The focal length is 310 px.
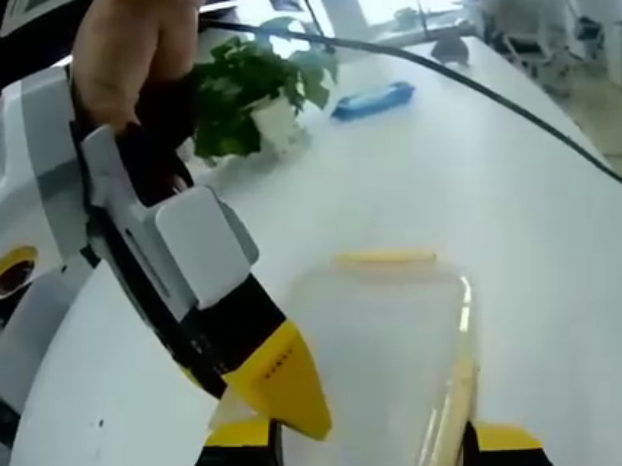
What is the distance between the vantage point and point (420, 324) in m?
0.20

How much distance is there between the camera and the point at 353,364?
197 millimetres

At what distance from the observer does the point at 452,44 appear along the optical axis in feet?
2.44

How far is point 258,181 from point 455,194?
36.1cm

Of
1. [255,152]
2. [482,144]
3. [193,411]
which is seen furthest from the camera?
[255,152]

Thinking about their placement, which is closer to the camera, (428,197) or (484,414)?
(484,414)

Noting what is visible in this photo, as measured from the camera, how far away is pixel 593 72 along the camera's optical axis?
7.115 ft

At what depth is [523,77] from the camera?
506 mm

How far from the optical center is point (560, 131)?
0.962 feet

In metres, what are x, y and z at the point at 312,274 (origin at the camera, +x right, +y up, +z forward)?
(0.001, -0.039, 0.290)

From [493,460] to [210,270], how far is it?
9.1 cm

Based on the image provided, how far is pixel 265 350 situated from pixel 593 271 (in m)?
0.23

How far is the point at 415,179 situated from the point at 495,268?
6.50 inches

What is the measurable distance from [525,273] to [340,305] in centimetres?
14.9

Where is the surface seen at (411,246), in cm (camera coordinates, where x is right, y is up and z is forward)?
(8.7, -1.1, 26.0)

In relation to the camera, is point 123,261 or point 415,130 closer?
point 123,261

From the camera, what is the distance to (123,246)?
11.9 cm

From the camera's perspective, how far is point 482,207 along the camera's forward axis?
0.26 metres

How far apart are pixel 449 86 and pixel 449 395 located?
652 millimetres

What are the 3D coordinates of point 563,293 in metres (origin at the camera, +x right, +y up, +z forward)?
(0.171, -0.036, 0.157)

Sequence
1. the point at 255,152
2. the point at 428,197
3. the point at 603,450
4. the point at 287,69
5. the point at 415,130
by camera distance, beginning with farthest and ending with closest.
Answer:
1. the point at 255,152
2. the point at 287,69
3. the point at 415,130
4. the point at 428,197
5. the point at 603,450

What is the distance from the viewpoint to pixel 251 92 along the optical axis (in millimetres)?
509

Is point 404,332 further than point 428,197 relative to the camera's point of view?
No
